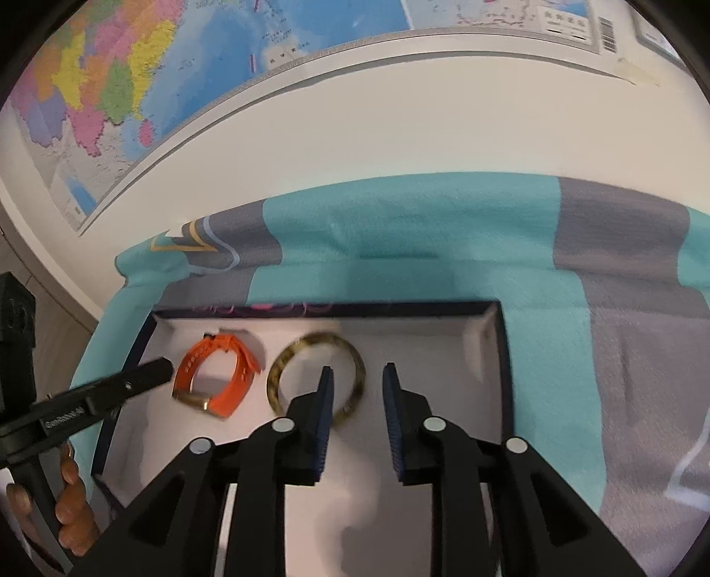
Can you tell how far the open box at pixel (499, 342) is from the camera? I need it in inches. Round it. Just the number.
5
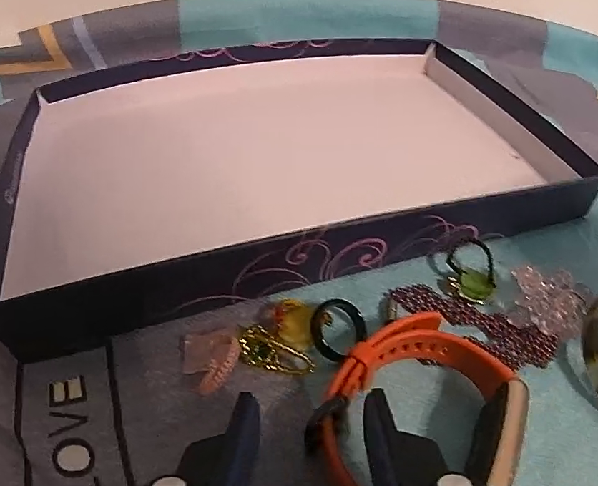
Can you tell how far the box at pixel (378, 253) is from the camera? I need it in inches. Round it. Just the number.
7
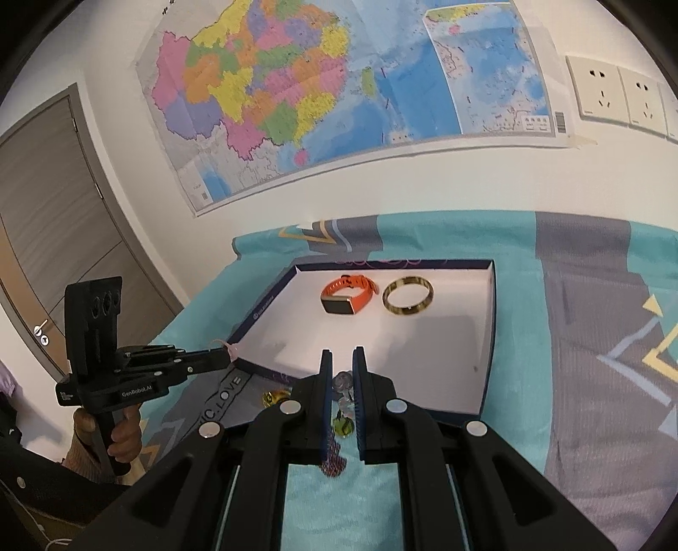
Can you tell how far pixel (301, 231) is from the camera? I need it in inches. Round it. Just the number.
20
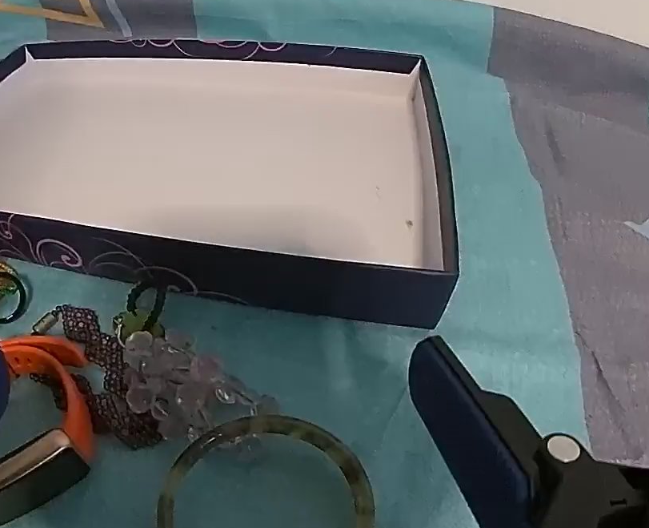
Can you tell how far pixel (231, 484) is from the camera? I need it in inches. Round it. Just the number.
6
